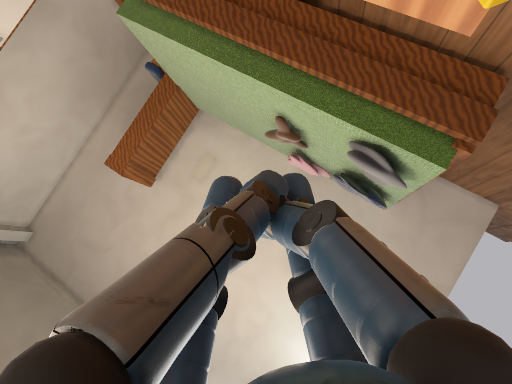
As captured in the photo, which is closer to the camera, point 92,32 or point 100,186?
point 92,32

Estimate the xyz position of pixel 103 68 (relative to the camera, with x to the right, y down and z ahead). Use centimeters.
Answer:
(-161.7, -131.0, 317.0)

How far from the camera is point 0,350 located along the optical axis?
6.673ft

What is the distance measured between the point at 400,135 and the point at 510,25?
1.754 feet

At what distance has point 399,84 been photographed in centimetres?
134.0

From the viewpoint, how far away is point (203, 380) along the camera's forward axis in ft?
0.312

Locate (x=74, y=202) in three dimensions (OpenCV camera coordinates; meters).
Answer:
(-2.005, 0.116, 3.303)

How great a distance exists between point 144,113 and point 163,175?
0.719 meters

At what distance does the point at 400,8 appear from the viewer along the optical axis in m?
0.400

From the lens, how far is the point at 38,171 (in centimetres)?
313.9

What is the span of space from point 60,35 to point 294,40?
7.692 ft

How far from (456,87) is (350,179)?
87.1cm

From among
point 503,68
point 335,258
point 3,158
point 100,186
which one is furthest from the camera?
point 100,186

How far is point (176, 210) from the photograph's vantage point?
3.033 meters

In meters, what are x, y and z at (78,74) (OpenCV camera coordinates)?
(-1.767, -1.170, 2.976)

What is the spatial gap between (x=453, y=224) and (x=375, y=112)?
1.673 m

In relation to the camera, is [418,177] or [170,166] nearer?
[418,177]

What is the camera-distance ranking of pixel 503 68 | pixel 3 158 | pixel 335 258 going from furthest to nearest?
pixel 3 158
pixel 503 68
pixel 335 258

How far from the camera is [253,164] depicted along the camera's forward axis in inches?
116.62

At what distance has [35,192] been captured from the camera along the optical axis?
323.3cm

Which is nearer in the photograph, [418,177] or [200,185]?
[418,177]

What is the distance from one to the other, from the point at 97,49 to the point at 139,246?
2031 mm

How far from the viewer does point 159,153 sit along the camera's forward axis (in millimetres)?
2881
